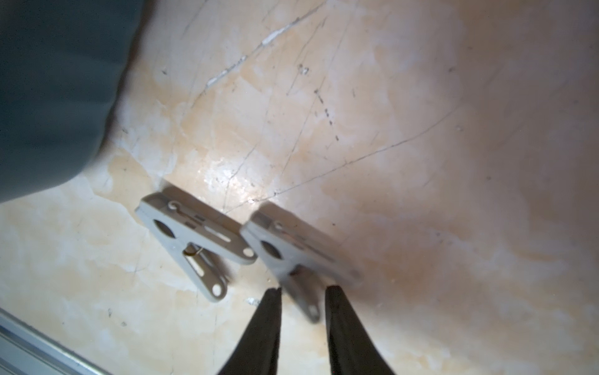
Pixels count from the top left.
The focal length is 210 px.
Could you check if the floor at <421, 130> is closer to the camera than 5.2 cm? Answer yes or no. no
Kindly provide the distance between the grey peg at <291, 257> and the floor at <421, 130>. Best guess: 7 cm.
Tell me how far it is between point <153, 128> and point <370, 68>. Roughly 10 cm in a straight line.
Depth reading at the grey peg at <291, 257>? 9 cm or so.
